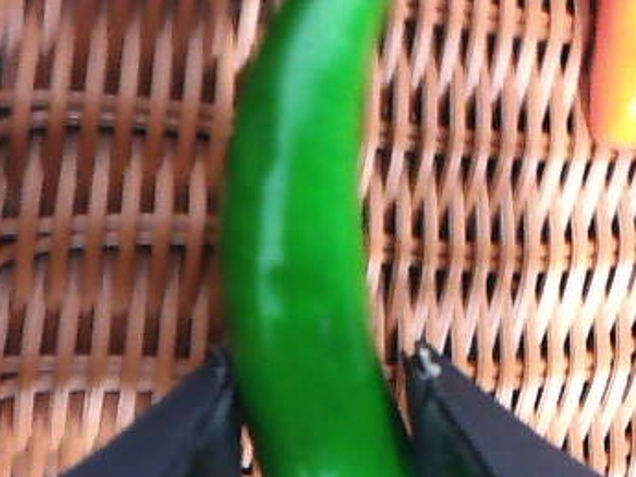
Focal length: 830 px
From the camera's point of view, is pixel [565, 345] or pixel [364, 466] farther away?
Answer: Of pixel [364, 466] and pixel [565, 345], the more distant from the viewpoint is pixel [565, 345].
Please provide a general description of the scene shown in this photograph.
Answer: A long, glossy vegetable is seen close up between the dark fingers of a gripper, against a woven wicker surface. Part of another brightly coloured object is visible near the edge of the view. The image is somewhat blurred.
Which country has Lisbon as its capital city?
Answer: Lisbon is the capital city of Portugal.
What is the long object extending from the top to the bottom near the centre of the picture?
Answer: A green pepper
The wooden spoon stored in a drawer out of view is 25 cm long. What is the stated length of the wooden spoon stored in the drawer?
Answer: 25 cm
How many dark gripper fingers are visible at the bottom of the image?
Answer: Two dark gripper fingers are visible.
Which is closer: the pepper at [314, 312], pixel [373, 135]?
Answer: Weighing the pepper at [314, 312] against pixel [373, 135] for camera distance, the nearer is the pepper at [314, 312].
